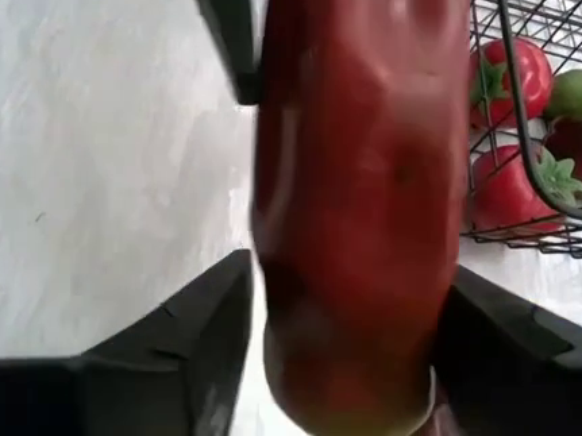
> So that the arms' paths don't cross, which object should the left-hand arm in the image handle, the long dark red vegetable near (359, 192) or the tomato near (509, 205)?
the long dark red vegetable
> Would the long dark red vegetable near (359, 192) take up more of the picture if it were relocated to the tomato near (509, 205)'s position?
no
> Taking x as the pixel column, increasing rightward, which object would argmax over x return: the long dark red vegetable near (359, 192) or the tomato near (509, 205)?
the tomato
